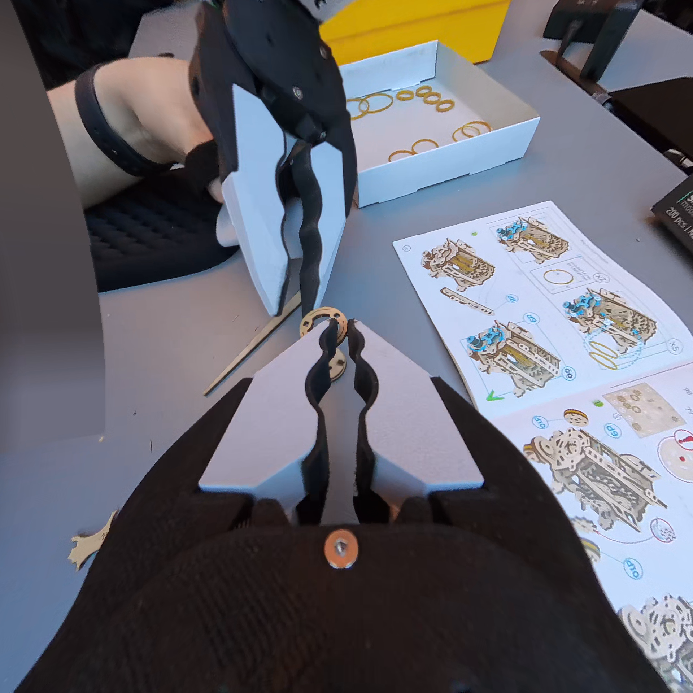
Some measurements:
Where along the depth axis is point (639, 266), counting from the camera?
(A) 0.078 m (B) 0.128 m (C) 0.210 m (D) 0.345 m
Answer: (C) 0.210 m
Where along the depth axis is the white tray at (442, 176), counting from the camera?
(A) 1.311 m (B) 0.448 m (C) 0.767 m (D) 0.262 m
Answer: (D) 0.262 m
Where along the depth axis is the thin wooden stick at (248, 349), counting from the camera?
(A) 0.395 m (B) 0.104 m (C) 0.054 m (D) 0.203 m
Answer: (D) 0.203 m
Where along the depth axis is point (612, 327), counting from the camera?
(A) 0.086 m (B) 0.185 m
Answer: (B) 0.185 m
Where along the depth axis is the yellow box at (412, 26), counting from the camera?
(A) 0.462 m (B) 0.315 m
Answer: (B) 0.315 m
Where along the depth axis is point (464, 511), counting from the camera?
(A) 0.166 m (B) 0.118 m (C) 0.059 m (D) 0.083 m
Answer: (C) 0.059 m
